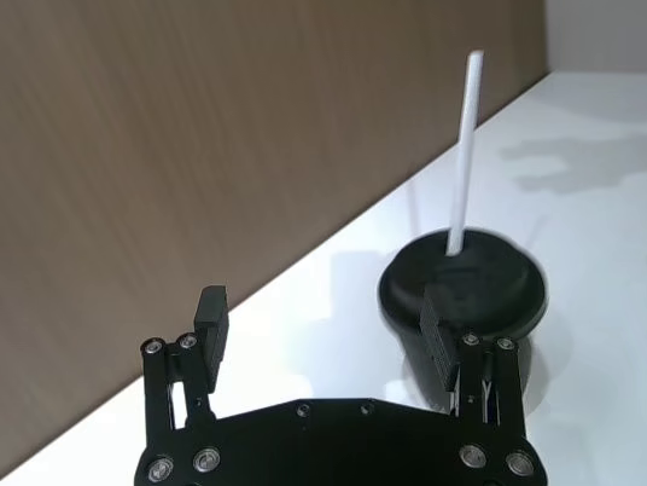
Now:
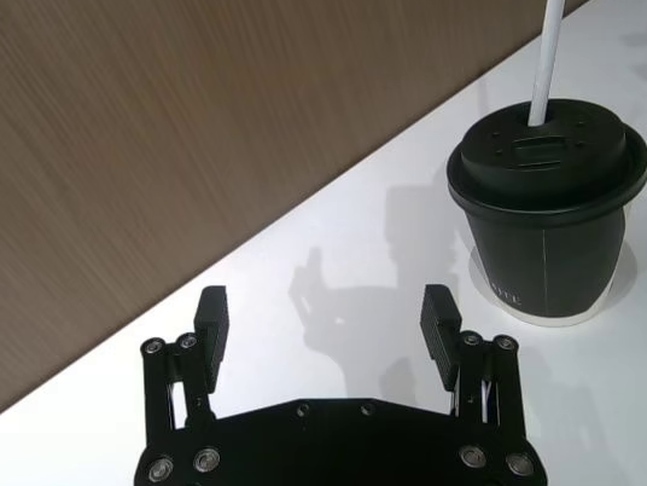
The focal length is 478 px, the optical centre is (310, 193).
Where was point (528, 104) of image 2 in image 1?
[447, 232]
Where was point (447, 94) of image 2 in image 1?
[379, 195]
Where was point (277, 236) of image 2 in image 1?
hidden
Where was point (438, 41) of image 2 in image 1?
[371, 149]
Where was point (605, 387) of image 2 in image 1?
out of view
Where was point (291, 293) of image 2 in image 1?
hidden
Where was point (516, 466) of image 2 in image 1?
on the gripper
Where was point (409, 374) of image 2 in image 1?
out of view
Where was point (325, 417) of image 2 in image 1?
on the gripper
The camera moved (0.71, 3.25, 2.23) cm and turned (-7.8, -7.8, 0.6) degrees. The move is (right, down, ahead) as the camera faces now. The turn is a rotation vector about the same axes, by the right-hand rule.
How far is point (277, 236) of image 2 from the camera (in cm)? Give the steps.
In image 1: hidden, so can't triangulate
Estimated depth: about 40.0 cm
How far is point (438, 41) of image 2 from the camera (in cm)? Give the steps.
In image 1: (371, 149)
Lens distortion: small
With the camera's turn undone = (371, 149) rotated by (7.8, 7.8, -0.6) degrees = (440, 79)
Shift in y = 79 - 41 = 38 px
Pixels from centre = 79 - 193 = -114 px
Depth = (focal length * move down - pixels from centre * move ahead) / shift = (478 * 3.25 - (-114) * 2.23) / 38 = (1553.5 - (-254.22)) / 38 = 1807.72 / 38 = 47.6 cm
